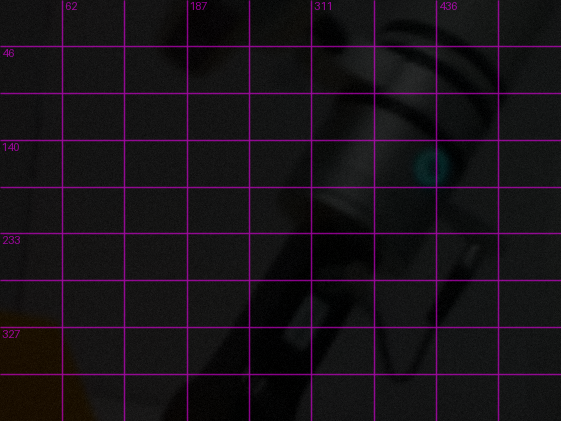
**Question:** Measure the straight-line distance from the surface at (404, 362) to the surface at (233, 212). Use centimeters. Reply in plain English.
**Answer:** Looks like 17.2 cm.

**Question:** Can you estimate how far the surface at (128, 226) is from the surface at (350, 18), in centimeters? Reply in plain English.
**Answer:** Somewhere around 23.5 cm.

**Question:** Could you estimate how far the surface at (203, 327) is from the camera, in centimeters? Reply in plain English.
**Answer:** 82.8 cm, roughly.

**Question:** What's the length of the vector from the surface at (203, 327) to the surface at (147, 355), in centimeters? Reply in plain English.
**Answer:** 5.0 cm

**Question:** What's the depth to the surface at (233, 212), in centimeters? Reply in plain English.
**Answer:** Roughly 81.5 cm.

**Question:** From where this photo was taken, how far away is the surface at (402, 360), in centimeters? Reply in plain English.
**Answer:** Maybe 79.5 cm.

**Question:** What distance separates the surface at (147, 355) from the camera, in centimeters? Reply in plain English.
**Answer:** The camera is 83.9 cm from the surface at (147, 355).

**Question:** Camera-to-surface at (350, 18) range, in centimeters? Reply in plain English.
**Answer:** It's about 78.4 cm away.

